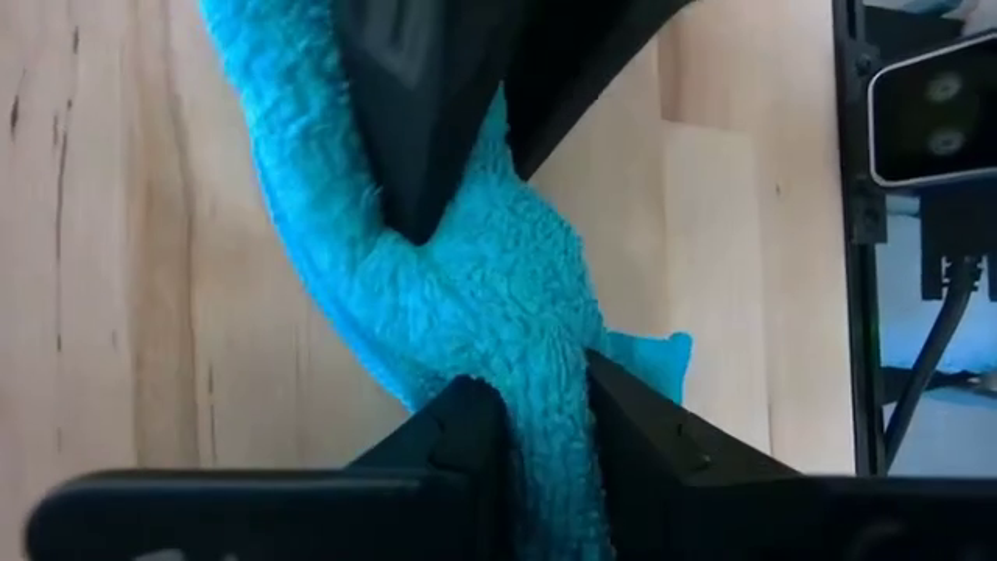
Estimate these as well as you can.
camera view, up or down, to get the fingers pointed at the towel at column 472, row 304 up
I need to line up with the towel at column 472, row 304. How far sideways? 1.5 centimetres to the left
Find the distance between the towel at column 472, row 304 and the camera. ~9.2 centimetres
